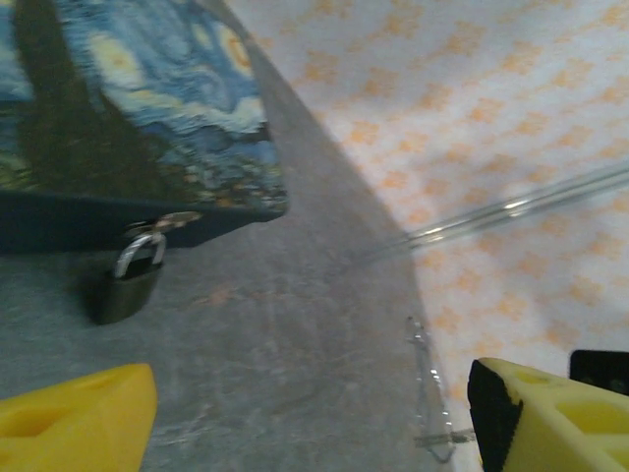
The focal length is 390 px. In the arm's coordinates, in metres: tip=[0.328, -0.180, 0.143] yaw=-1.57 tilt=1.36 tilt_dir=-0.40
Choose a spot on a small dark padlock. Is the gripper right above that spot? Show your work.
Small dark padlock: at (128, 286)
Where the gripper would land: (13, 436)
Gap right in the image ≈ 0.009 m
Gap up in the image ≈ 0.063 m
Image right, in the arm's axes = (cos(yaw), sin(yaw)) = (cos(-1.57), sin(-1.57)) = (0.001, -1.000)
Image up, in the arm's axes = (-sin(yaw), cos(yaw)) = (1.000, 0.001)
Move = gap right × image right + gap up × image up = 0.009 × (0.001, -1.000) + 0.063 × (1.000, 0.001) = (0.063, -0.009) m
New position = tip + move = (0.328, -0.180) + (0.063, -0.009) = (0.391, -0.189) m
Distance to move = √(0.063² + (-0.009)²) = 0.064 m
Lined up (within 0.02 m)? 0.064 ≥ 0.02, so no
